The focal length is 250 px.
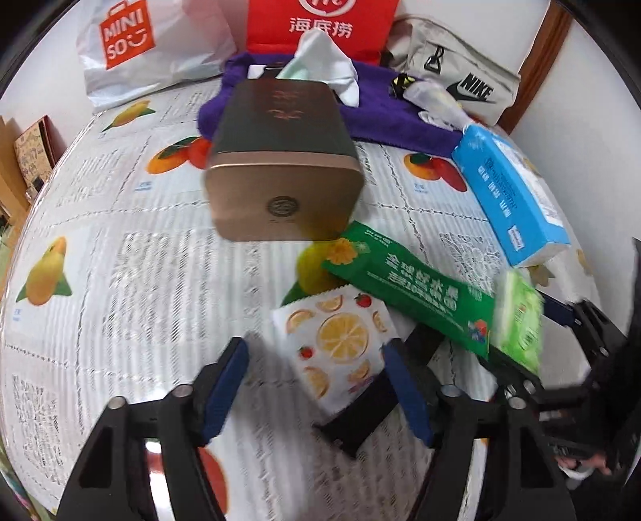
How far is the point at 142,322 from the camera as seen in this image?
0.381 feet

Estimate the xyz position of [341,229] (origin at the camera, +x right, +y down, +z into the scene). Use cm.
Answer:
(1.6, -3.0, 15.3)

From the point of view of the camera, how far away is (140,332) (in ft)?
0.372

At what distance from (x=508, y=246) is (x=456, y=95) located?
1.180ft

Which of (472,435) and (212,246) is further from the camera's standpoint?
(212,246)

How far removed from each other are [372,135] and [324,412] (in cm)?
23.7

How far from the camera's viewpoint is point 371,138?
0.701 ft

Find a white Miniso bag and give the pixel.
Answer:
(140, 43)

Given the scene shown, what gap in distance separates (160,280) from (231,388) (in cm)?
8.6

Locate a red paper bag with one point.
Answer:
(320, 24)

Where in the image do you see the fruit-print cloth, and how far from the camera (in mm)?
(119, 261), 128 mm

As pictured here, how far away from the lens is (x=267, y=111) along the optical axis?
11.8 cm

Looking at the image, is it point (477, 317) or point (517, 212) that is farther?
point (517, 212)

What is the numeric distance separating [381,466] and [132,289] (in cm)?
18.2

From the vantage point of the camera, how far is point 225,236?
143 millimetres

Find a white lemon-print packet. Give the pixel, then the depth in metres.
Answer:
(336, 344), 0.129 metres

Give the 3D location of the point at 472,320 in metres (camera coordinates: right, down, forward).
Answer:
(0.102, 0.027, 0.136)

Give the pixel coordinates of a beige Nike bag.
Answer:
(460, 83)

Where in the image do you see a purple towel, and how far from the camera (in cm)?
[384, 116], 19.3 cm

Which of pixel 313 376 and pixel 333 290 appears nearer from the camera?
pixel 313 376

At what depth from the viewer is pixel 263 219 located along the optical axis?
134 millimetres

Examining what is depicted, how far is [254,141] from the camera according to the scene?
0.342 ft

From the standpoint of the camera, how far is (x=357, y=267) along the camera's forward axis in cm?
14.8
